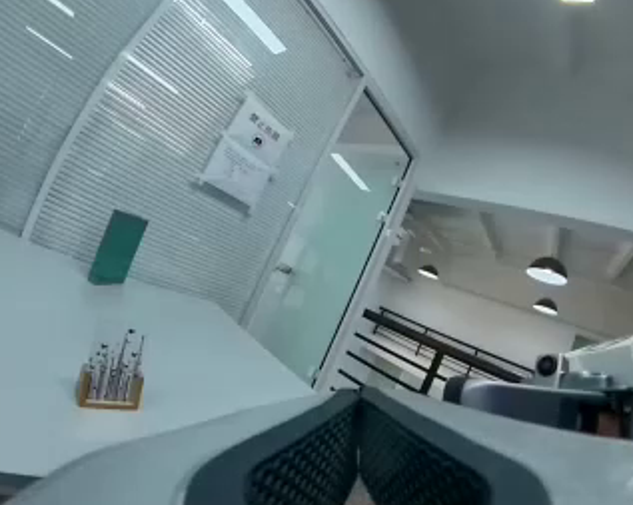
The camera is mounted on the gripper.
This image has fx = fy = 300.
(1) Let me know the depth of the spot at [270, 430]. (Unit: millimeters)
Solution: Maybe 80 mm.
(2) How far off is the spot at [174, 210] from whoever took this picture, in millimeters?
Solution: Maybe 1301 mm.
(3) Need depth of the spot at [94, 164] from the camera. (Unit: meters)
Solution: That's 1.037 m.
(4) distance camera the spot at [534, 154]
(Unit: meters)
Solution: 1.982 m or so.
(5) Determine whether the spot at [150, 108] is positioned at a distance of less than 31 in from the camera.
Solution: no
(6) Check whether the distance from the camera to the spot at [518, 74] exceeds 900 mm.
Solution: yes
